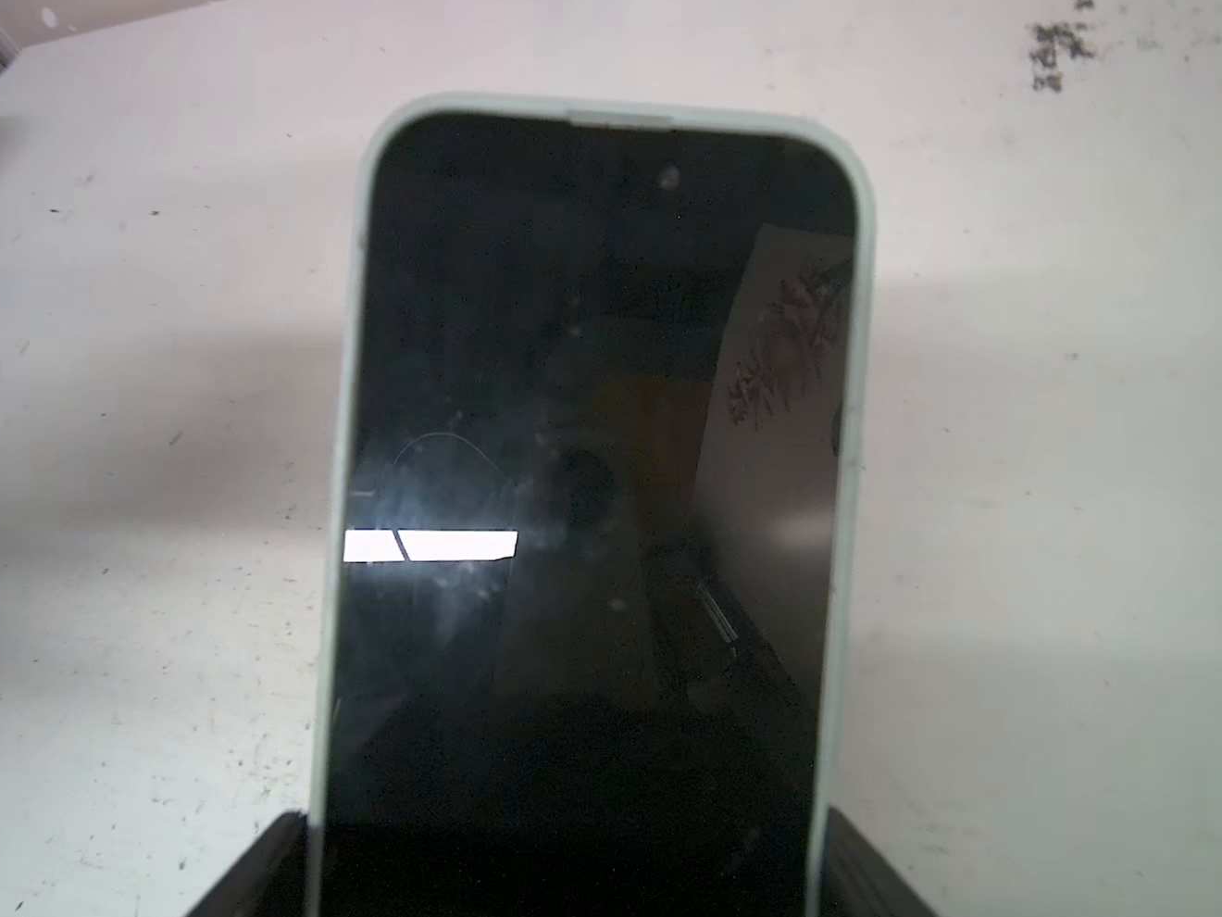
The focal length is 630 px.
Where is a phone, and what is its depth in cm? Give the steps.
Position in the image: (596, 464)
Edges: (331, 566), (844, 605)
Span in the image = √((844 - 331)² + (605 - 566)²) = 514 px
Physical span ≈ 7.1 cm
Depth = focal length × physical span / span in the image = 630 × 7.1 / 514 = 8.7 cm
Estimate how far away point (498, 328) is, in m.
0.09
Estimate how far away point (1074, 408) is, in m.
0.20
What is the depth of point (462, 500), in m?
0.09
